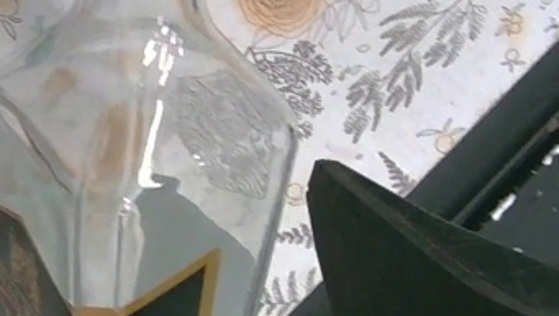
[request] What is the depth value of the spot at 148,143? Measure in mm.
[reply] ~143 mm.
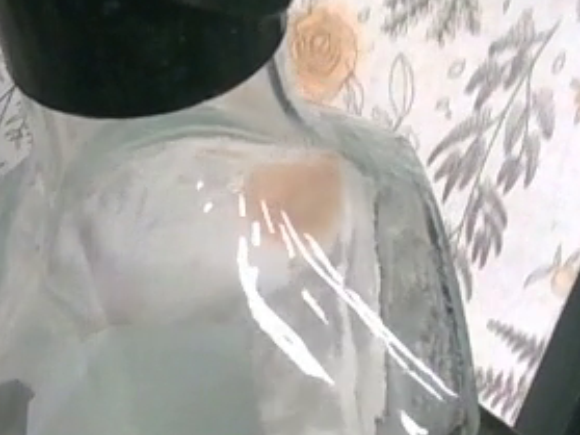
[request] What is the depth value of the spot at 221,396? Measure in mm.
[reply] ~93 mm.
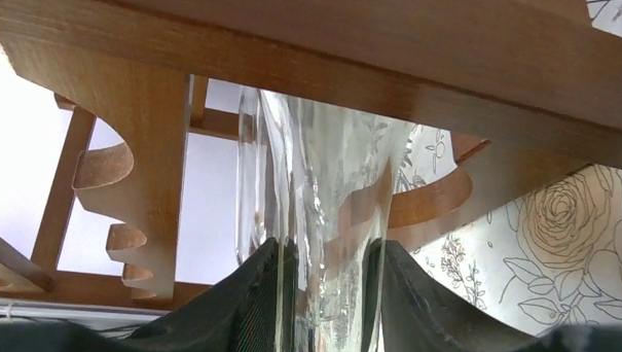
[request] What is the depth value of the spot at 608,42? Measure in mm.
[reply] ~105 mm.
